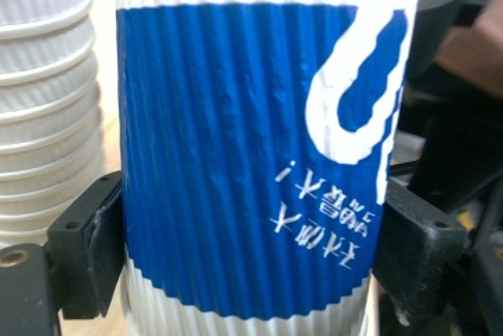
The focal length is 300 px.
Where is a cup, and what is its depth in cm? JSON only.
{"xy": [243, 161], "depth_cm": 5.1}
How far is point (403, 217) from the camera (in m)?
0.067
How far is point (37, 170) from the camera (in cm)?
12.8
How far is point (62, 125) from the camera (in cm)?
12.4
